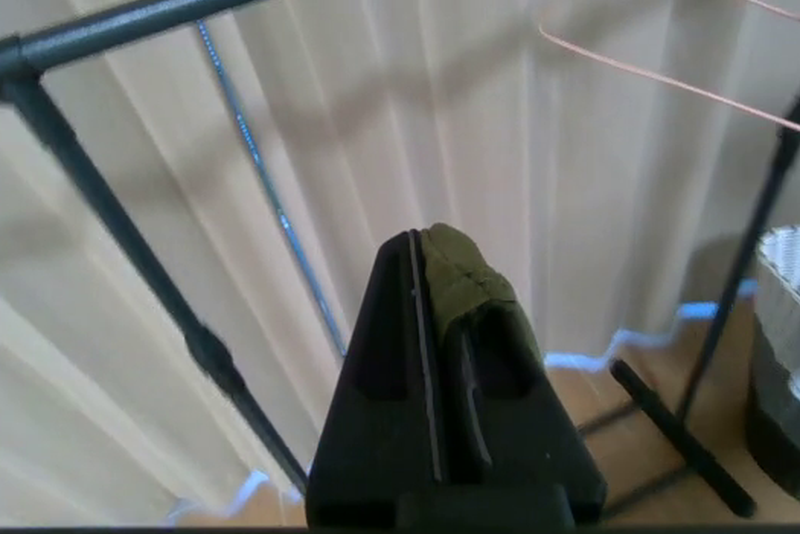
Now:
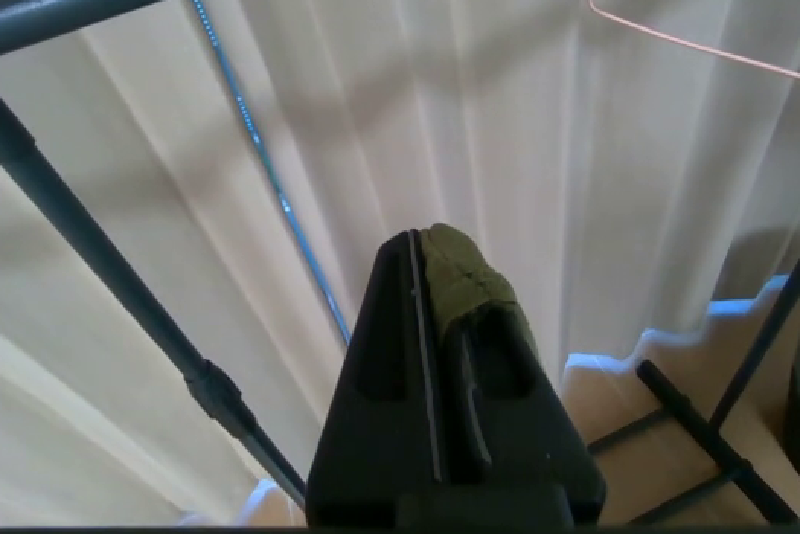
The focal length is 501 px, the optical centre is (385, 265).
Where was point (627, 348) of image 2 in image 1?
[600, 348]
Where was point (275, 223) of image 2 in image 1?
[266, 219]
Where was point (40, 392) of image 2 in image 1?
[50, 375]
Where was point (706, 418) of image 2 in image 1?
[674, 414]
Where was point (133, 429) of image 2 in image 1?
[133, 414]
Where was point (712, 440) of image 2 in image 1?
[679, 434]
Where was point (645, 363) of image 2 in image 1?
[618, 363]
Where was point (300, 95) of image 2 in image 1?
[289, 106]
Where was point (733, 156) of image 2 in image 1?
[685, 166]
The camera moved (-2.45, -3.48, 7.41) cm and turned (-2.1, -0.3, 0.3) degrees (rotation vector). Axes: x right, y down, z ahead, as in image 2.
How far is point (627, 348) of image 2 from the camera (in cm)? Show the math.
In image 1: (600, 348)
Lens distortion: small
Without the rotation = (600, 348) rotated by (2.1, 0.3, -0.3) degrees = (602, 328)
Parallax in x = 602 - 627 = -25 px
Pixels from centre = 602 - 385 = 217 px
Depth = (focal length * move right - pixels from centre * move ahead) / parallax = (501 * (-2.45) - 217 * 7.41) / (-25) = (-1227.45 - 1607.97) / (-25) = -2835.42 / (-25) = 113.4 cm
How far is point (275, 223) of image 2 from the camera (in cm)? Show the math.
In image 1: (266, 219)
Lens distortion: small
Without the rotation = (266, 219) rotated by (2.1, 0.3, -0.3) degrees = (268, 201)
Parallax in y = 201 - 223 = -22 px
Pixels from centre = 201 - 265 = -64 px
Depth = (focal length * move down - pixels from centre * move ahead) / parallax = (501 * (-3.48) - (-64) * 7.41) / (-22) = (-1743.48 - (-474.24)) / (-22) = -1269.24 / (-22) = 57.7 cm
